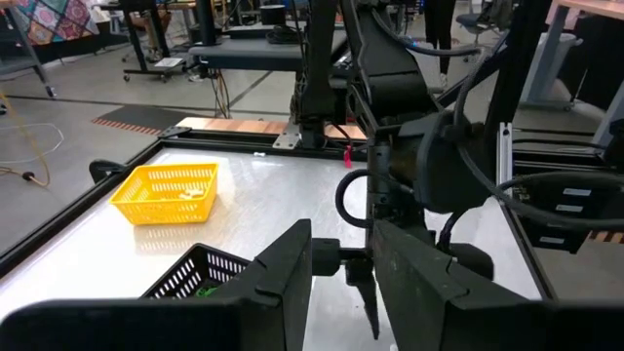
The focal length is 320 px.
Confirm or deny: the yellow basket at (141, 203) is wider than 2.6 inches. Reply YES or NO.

YES

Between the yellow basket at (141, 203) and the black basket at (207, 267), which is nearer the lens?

The black basket

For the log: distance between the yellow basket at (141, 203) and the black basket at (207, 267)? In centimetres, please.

16.8 centimetres

